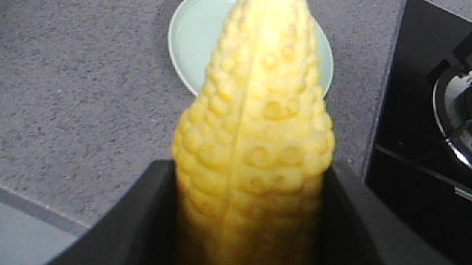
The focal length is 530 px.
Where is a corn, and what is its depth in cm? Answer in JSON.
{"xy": [254, 138], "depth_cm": 10.0}
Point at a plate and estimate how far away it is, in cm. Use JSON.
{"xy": [197, 20], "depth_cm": 61.4}
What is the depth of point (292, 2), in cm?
10.6
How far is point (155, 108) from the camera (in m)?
0.55
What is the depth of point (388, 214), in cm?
9.3
